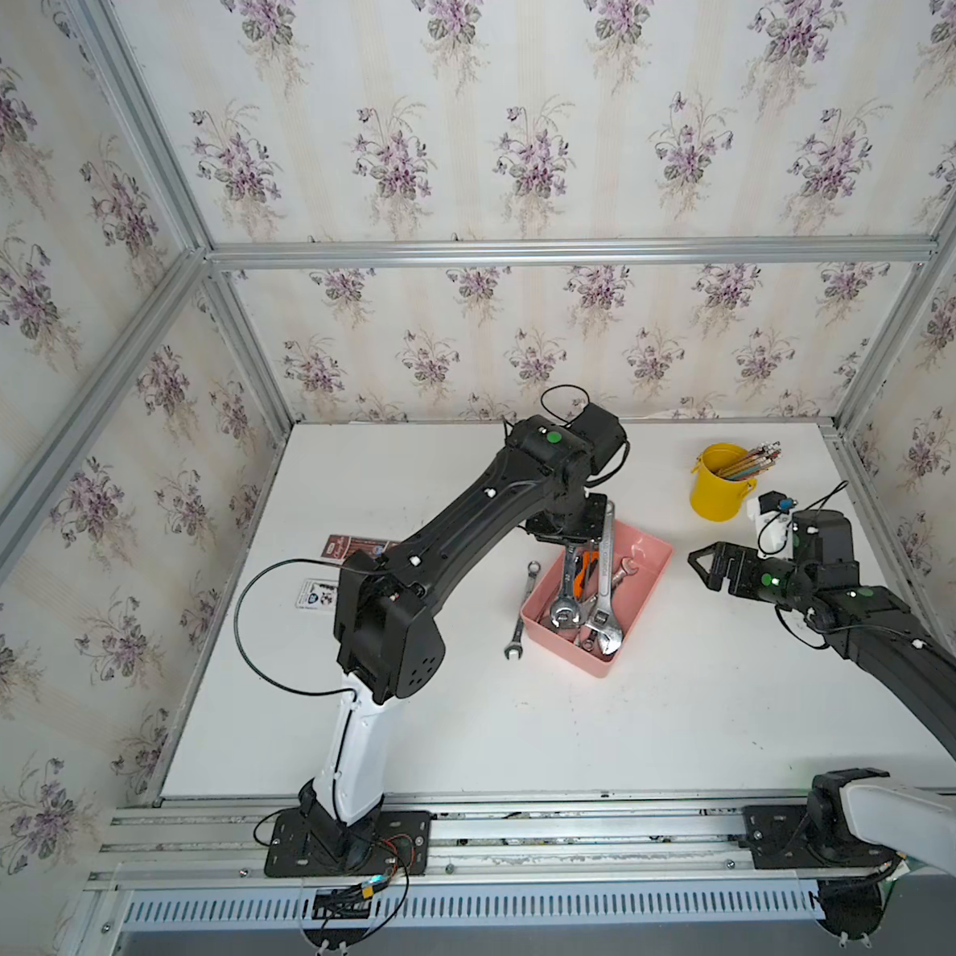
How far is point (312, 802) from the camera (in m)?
0.64
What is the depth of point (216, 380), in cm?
103.0
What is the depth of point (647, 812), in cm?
77.9
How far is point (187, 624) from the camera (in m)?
0.94
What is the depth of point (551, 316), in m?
1.09
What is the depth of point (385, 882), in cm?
70.5
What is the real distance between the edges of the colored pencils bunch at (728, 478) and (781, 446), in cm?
9.9
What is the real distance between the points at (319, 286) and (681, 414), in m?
0.75
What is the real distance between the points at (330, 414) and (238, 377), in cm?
19.2
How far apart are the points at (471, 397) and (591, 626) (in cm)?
54.9
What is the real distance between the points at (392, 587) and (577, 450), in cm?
22.4
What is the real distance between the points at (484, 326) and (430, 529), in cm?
65.0
